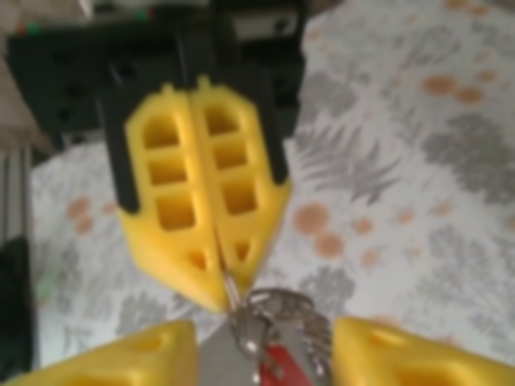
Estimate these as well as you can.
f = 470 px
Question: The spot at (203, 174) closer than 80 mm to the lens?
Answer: No.

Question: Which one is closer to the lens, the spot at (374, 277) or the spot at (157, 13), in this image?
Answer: The spot at (157, 13).

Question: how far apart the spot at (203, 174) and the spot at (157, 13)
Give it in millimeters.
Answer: About 58 mm.

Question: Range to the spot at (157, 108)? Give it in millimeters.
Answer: About 134 mm.

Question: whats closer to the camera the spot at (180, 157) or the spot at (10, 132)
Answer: The spot at (180, 157).

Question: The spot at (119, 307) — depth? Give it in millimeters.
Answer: About 509 mm.

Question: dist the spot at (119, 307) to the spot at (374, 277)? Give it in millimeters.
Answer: About 270 mm.

